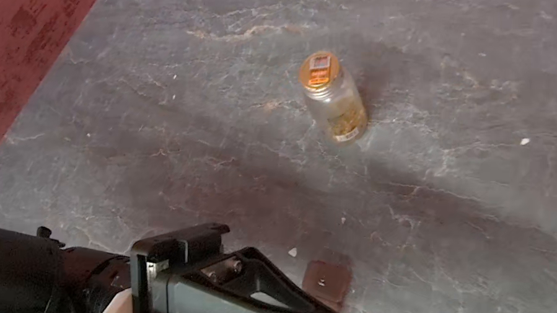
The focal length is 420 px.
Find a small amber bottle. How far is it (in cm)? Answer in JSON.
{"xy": [331, 93], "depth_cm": 36.8}
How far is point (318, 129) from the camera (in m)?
0.461
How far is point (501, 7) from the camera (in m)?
0.435
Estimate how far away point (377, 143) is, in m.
0.434
